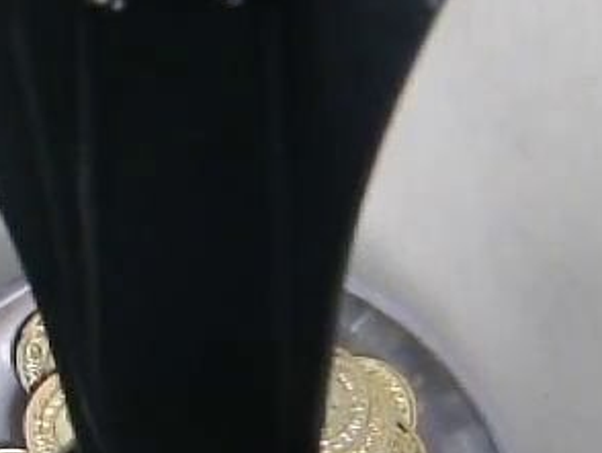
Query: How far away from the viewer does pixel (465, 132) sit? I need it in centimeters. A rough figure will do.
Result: 34 centimeters
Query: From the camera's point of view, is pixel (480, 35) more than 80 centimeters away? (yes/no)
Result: no
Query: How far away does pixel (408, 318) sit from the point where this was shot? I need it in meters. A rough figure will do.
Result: 0.30 meters
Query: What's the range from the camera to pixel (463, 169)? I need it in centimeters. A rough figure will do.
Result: 33 centimeters
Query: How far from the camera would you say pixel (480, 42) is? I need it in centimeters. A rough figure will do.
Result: 34 centimeters
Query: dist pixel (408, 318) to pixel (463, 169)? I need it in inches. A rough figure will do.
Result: 2 inches
